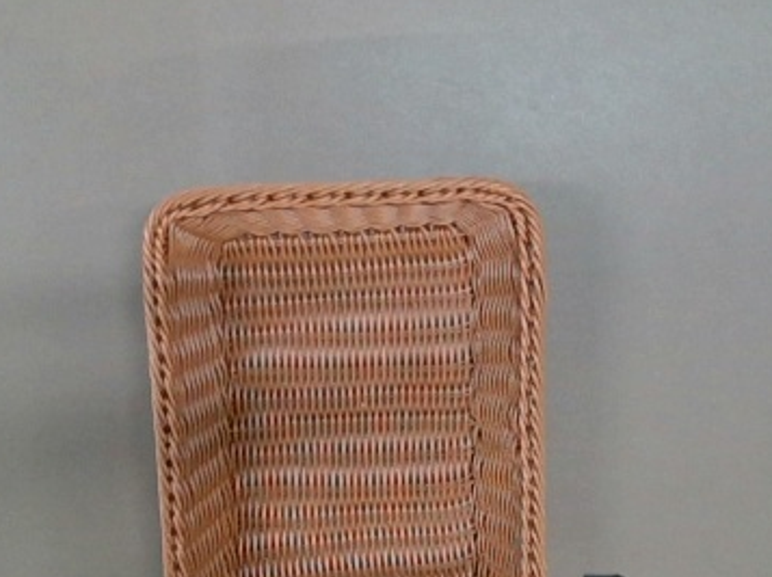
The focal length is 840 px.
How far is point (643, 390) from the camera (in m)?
0.581
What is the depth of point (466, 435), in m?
0.581
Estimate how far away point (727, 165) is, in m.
0.560
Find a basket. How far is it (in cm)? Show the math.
Location: (347, 329)
Opposite edges: (161, 449), (542, 435)
Size in pixels = √((542 − 161)² + (449 − 435)²) = 381 px
Actual size ≈ 23.6 cm
Depth = focal length × actual size ÷ size in pixels = 840 × 23.6 ÷ 381 = 52.0 cm
